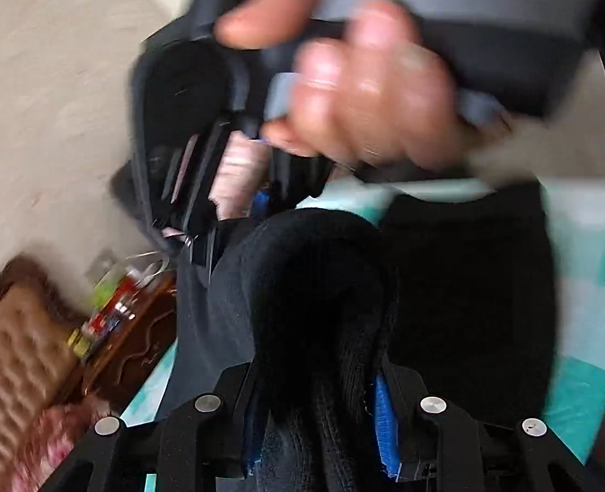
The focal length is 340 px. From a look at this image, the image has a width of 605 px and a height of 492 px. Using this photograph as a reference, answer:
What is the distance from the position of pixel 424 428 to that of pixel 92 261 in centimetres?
162.1

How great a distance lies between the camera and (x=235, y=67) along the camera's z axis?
107 millimetres

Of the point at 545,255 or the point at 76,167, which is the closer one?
the point at 545,255

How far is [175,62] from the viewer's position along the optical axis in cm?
9.6

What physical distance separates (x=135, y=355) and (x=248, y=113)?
3.865 ft

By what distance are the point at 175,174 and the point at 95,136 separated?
1.555 m

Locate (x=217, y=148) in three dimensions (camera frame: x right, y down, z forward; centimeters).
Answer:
(-3.8, -4.3, 14.3)

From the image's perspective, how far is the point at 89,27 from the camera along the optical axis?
119.7 centimetres

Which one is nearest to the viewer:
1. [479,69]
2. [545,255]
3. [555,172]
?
[479,69]

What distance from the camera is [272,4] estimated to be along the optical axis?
7.7cm

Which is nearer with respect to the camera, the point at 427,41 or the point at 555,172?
the point at 427,41

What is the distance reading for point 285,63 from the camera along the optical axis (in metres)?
0.096

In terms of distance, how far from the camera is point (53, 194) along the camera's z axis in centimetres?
122.2

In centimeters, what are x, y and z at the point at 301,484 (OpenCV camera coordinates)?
(-0.1, 7.8, 9.1)

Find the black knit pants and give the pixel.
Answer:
(321, 311)

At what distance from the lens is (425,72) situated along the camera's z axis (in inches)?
2.44

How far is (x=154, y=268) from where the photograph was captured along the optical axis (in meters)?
1.284

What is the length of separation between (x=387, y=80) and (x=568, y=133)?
0.990 meters
